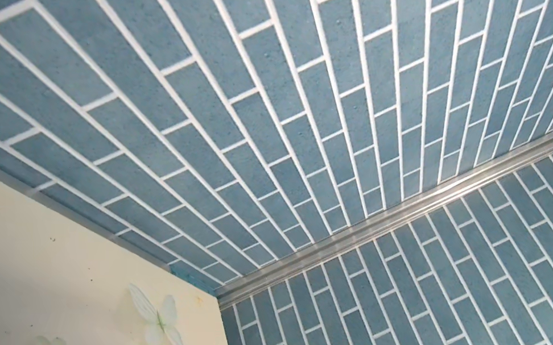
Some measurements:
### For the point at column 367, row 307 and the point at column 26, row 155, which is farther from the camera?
The point at column 367, row 307

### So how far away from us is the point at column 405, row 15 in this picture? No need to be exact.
431 mm

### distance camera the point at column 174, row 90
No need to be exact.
433 mm

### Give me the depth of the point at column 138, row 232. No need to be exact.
594 mm

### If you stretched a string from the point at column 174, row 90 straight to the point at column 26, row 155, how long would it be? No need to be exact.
161 mm

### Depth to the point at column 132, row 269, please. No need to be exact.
544 mm

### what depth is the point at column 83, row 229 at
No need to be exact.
493 mm

